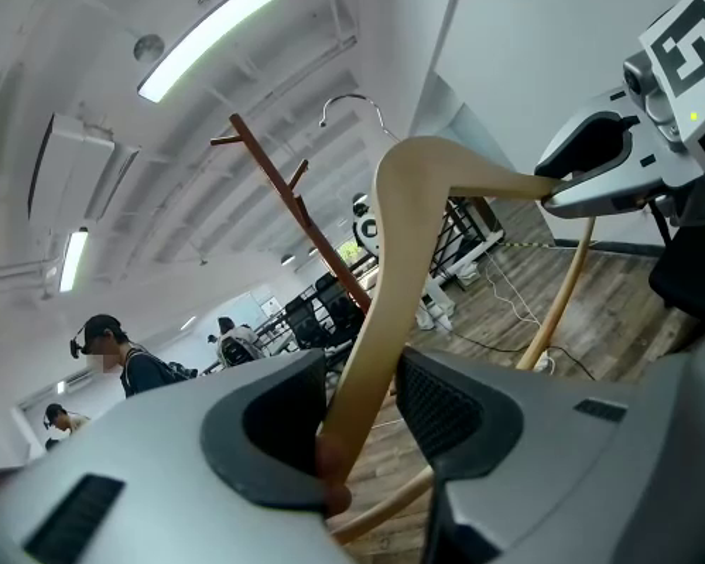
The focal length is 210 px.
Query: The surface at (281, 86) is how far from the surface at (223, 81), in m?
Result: 0.742 m
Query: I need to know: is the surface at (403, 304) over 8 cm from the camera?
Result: yes
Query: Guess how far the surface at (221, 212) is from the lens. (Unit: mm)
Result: 3878 mm
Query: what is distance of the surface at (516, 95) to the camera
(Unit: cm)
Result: 94.4 cm
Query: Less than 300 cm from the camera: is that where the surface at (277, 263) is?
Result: no
